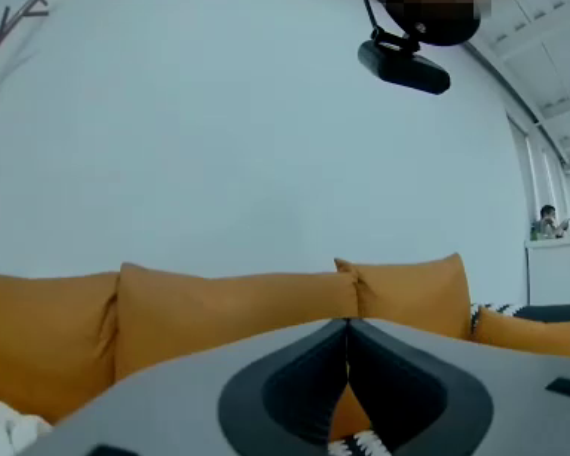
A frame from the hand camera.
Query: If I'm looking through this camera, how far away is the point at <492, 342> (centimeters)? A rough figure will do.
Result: Approximately 42 centimeters
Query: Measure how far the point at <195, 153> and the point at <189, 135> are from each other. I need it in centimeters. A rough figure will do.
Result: Approximately 5 centimeters
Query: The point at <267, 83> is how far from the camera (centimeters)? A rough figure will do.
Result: Approximately 66 centimeters
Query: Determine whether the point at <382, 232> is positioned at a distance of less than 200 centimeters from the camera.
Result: Yep
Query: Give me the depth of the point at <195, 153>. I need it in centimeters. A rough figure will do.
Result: Approximately 58 centimeters
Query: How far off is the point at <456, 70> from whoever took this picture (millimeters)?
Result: Approximately 1085 millimeters
